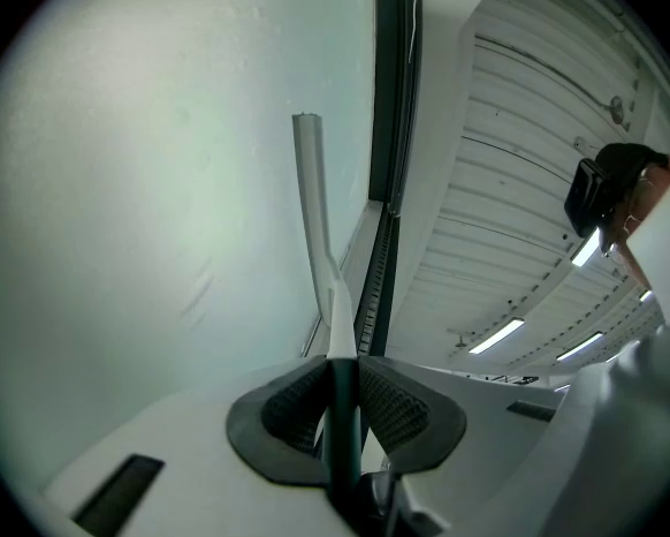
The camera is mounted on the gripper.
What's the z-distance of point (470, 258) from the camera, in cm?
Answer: About 160.6cm.
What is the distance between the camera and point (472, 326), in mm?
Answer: About 2343mm.
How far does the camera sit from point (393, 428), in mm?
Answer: About 63mm.
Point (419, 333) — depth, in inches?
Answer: About 114.0in.
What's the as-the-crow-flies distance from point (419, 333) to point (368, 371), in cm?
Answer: About 341.1cm.
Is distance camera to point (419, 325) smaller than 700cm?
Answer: Yes.
